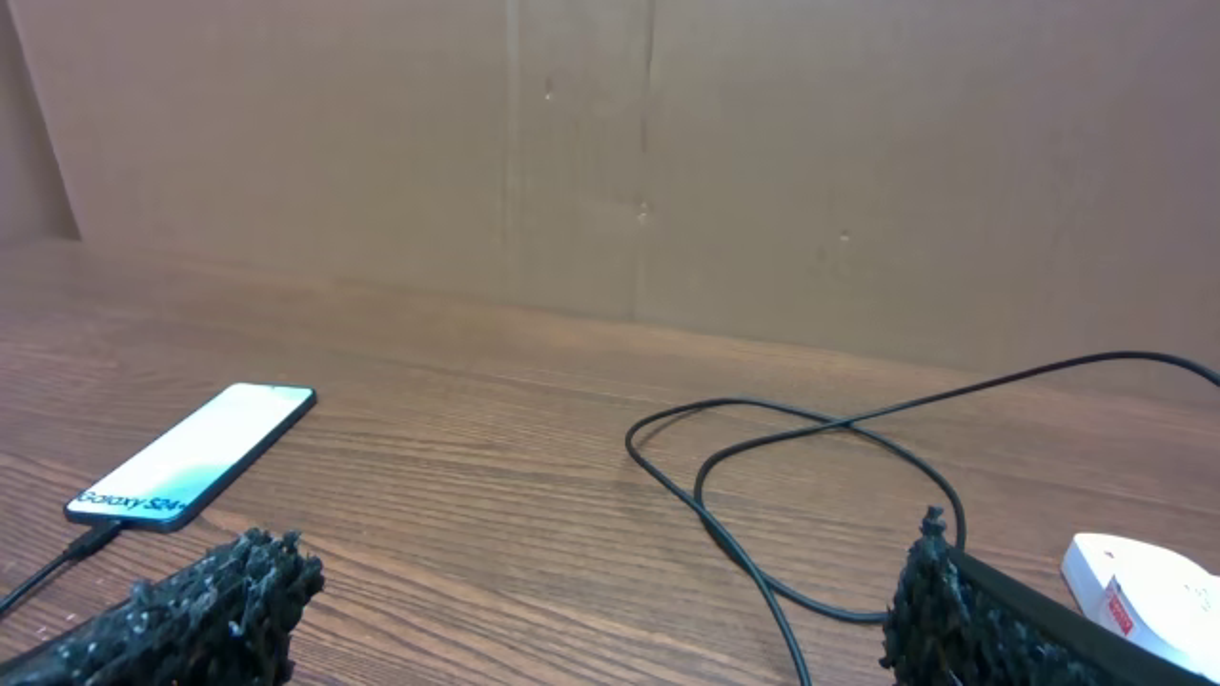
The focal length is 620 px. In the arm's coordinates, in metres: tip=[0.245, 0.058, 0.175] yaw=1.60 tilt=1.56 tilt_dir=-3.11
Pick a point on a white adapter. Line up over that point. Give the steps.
White adapter: at (1146, 591)
Where the gripper would land: below the picture
Error right in the picture ~ 0.255 m
Error up in the picture ~ 0.139 m
Picture right, in the arm's axes = (cos(yaw), sin(yaw)) = (cos(1.60), sin(1.60)) = (-0.029, 1.000)
Picture up, in the arm's axes = (-sin(yaw), cos(yaw)) = (-1.000, -0.029)
Move = error right * picture right + error up * picture up = 0.255 * (-0.029, 1.000) + 0.139 * (-1.000, -0.029) = (-0.146, 0.251) m
Target = tip + move = (0.245, 0.058) + (-0.146, 0.251) = (0.099, 0.309) m
Length of the move = sqrt((-0.146)**2 + 0.251**2) = 0.290 m
Lined up already (within 0.02 m)? 0.290 >= 0.02, so no
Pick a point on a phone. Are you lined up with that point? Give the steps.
Phone: at (176, 475)
Where the gripper would land: below the picture
Error right in the picture ~ -0.271 m
Error up in the picture ~ 0.246 m
Picture right, in the arm's axes = (cos(yaw), sin(yaw)) = (cos(1.60), sin(1.60)) = (-0.029, 1.000)
Picture up, in the arm's axes = (-sin(yaw), cos(yaw)) = (-1.000, -0.029)
Move = error right * picture right + error up * picture up = -0.271 * (-0.029, 1.000) + 0.246 * (-1.000, -0.029) = (-0.238, -0.278) m
Target = tip + move = (0.245, 0.058) + (-0.238, -0.278) = (0.007, -0.220) m
Length of the move = sqrt((-0.238)**2 + (-0.278)**2) = 0.366 m
Lined up (within 0.02 m)? 0.366 >= 0.02, so no
